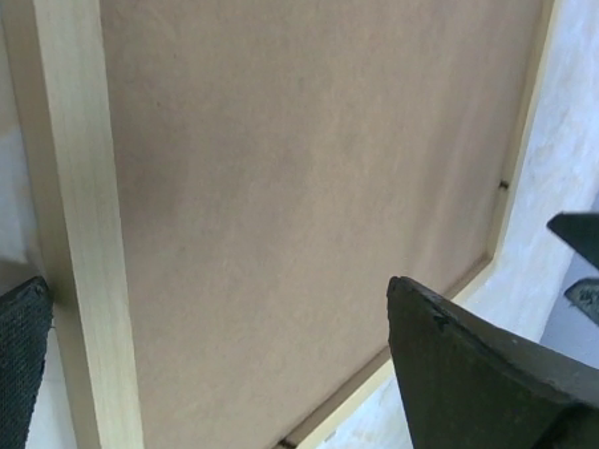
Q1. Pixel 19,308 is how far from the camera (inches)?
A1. About 4.6 in

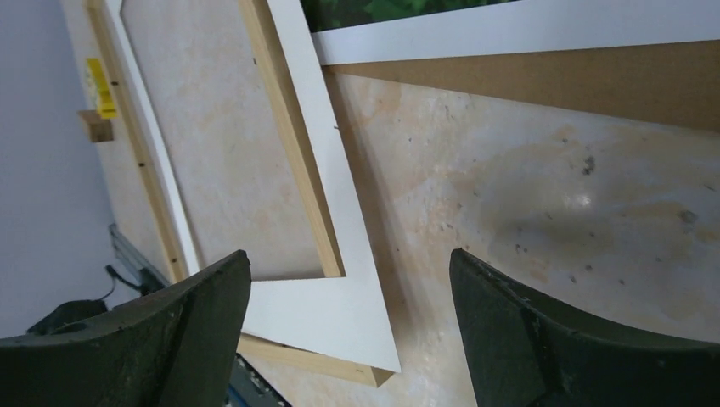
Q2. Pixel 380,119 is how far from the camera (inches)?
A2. About 6.9 in

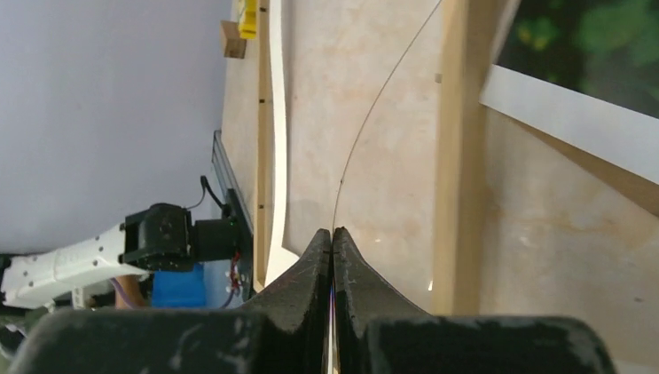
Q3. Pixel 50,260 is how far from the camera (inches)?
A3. About 21.1 in

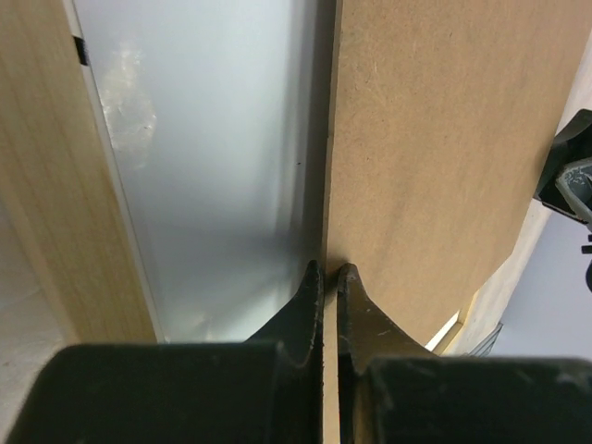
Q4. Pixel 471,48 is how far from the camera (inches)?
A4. About 6.5 in

